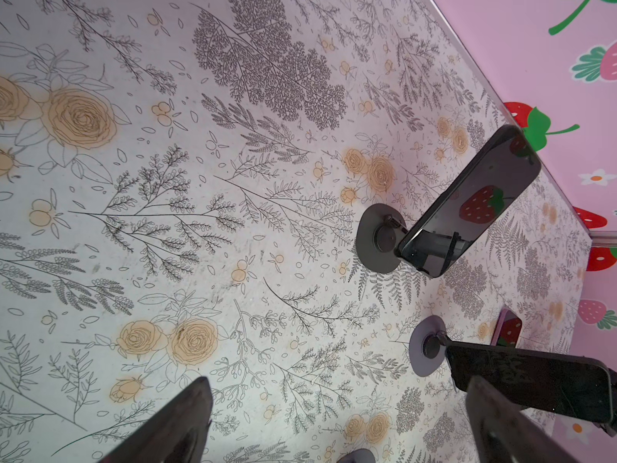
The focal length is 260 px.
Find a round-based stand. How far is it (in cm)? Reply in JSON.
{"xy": [424, 346], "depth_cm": 36.9}
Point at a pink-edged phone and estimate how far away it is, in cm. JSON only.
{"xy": [506, 333], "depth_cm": 47.0}
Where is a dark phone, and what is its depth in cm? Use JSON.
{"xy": [504, 168], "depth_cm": 23.5}
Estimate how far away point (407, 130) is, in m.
0.341
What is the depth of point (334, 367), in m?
0.300
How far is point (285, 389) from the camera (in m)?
0.271
